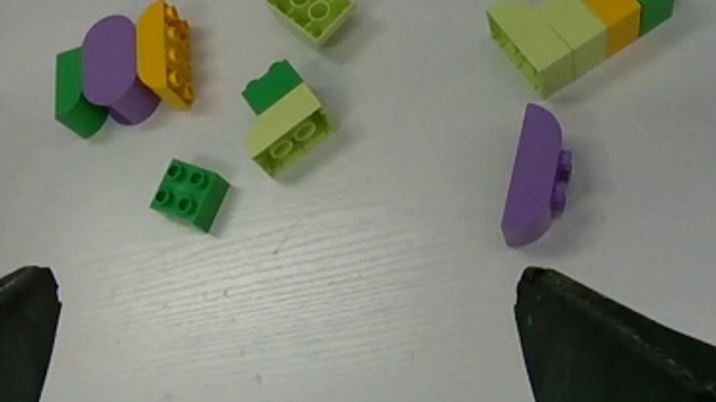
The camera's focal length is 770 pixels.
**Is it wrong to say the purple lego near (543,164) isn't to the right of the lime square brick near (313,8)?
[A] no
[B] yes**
B

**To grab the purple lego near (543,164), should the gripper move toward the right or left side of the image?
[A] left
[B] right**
B

